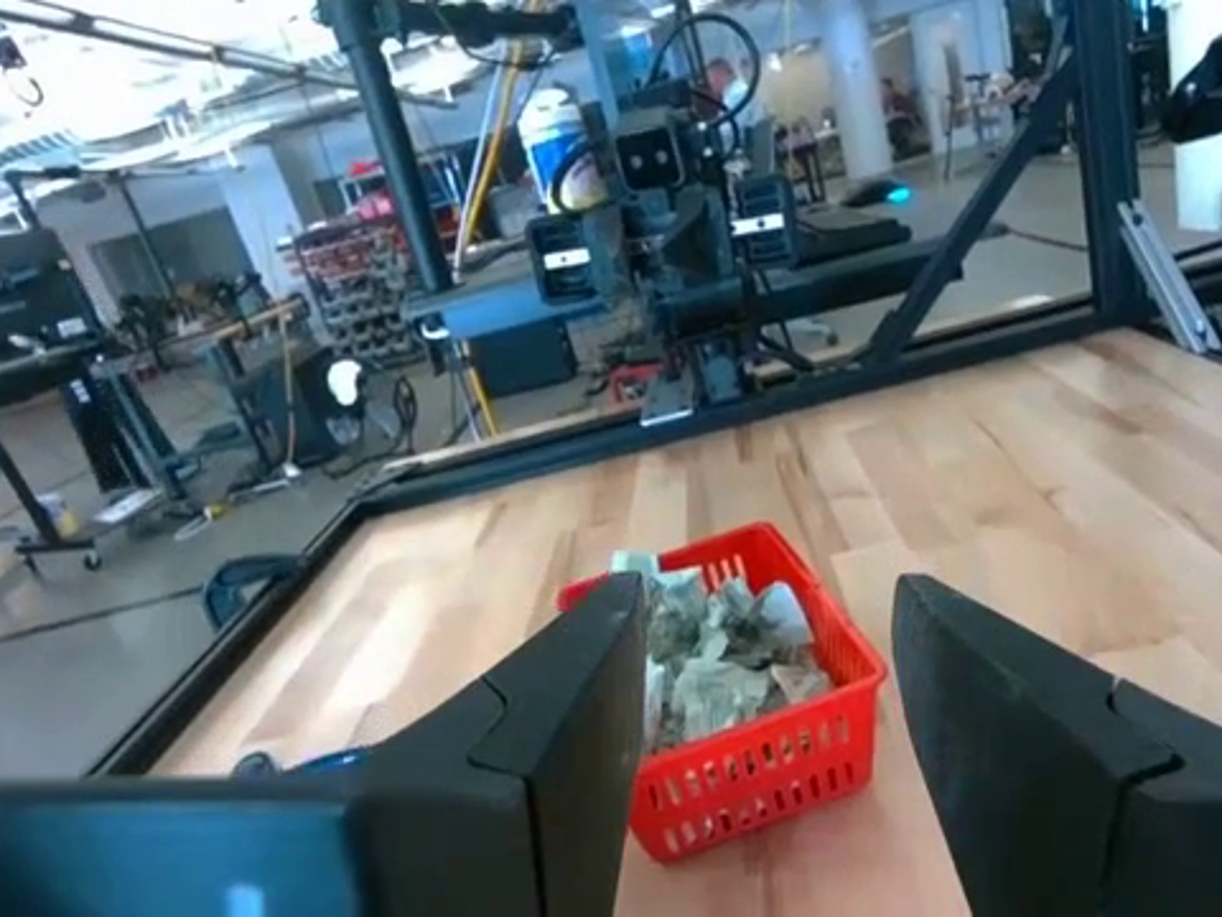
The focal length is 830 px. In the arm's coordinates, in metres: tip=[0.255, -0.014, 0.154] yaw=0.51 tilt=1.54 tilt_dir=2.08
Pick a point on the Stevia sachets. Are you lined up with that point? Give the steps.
Stevia sachets: at (716, 648)
Spot straight below the gripper: below the image
Offset right in the image ≈ -0.038 m
Offset up in the image ≈ 0.209 m
Image right, in the arm's axes = (cos(yaw), sin(yaw)) = (cos(0.51), sin(0.51)) = (0.873, 0.488)
Image up, in the arm's axes = (-sin(yaw), cos(yaw)) = (-0.488, 0.873)
Move = offset right × image right + offset up × image up = -0.038 × (0.873, 0.488) + 0.209 × (-0.488, 0.873) = (-0.135, 0.164) m
Goal = tip + move = (0.255, -0.014) + (-0.135, 0.164) = (0.120, 0.150) m
Length of the move = √((-0.135)² + 0.164²) = 0.212 m
Lined up (within 0.02 m)? 0.212 ≥ 0.02, so no
